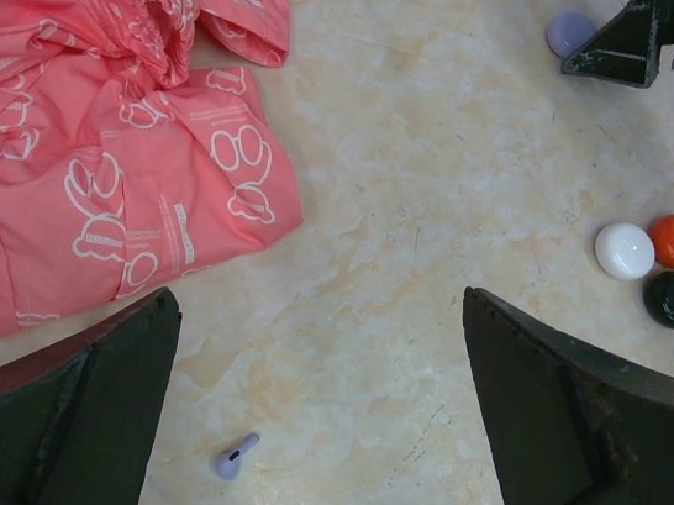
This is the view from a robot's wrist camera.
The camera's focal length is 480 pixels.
Is the white disc near [622, 250] over 2.4 cm across?
Answer: Yes.
The pale purple earbud near [235, 454] won't move. To reach it, does the white disc near [622, 250] go up or down in the image?
Answer: Down.
Reply with right or left: which side of the pale purple earbud near [235, 454] is the white disc near [622, 250] on in the image?
Answer: Right.
